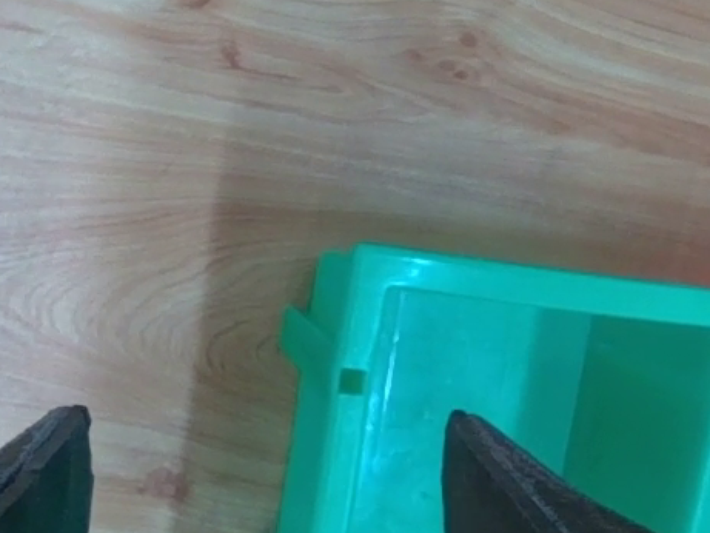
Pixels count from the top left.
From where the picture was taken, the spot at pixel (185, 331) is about 32.4 cm away.
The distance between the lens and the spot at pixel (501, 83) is 34.1 cm.
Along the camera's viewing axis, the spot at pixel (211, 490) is 33.3 cm out.
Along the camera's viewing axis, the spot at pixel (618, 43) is 35.0 cm out.
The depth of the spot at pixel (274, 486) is 33.9 cm.
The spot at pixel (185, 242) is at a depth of 32.1 cm.
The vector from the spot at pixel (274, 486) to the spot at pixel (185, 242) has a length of 8.9 cm.
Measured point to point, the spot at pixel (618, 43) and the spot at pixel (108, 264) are 18.6 cm apart.
